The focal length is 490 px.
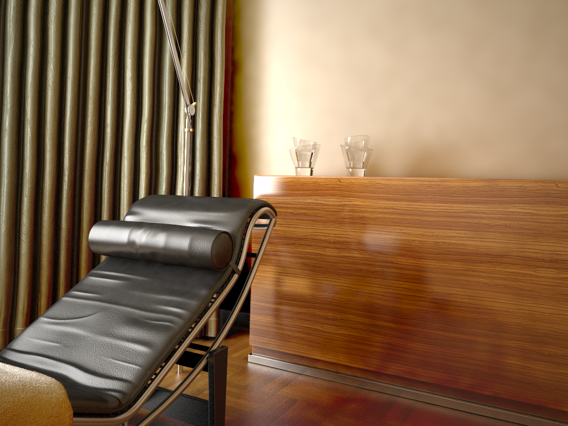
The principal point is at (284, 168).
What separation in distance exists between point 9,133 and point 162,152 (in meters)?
0.74

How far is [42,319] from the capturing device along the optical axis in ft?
5.21

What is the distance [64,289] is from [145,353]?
4.57 feet

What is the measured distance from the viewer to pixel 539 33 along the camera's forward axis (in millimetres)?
2202

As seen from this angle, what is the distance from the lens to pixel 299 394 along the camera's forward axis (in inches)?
78.8

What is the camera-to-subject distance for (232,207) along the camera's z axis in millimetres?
1749

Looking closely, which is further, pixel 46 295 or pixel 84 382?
pixel 46 295

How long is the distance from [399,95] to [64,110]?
1.75 meters

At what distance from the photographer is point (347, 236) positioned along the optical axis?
6.98 feet

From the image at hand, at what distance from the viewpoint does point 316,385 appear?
2.10 m

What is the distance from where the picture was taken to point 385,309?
6.67 ft

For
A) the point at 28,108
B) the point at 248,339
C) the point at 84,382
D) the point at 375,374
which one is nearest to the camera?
the point at 84,382

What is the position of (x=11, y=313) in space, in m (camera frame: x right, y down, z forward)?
(-1.35, 0.72, 2.44)

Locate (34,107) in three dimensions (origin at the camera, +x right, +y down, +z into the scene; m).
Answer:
(-1.25, -0.31, 2.45)

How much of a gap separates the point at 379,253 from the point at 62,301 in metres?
1.22

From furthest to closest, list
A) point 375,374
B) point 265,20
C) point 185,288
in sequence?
point 265,20, point 375,374, point 185,288

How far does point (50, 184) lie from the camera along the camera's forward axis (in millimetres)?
2483

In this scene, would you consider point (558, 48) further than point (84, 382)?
Yes

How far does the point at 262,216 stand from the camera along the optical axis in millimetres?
1916

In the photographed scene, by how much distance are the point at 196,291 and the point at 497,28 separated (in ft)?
5.92

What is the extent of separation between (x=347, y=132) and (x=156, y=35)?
1190 millimetres

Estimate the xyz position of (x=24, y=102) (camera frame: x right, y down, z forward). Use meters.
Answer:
(-1.31, -0.33, 2.47)

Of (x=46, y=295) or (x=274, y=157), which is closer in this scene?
(x=46, y=295)
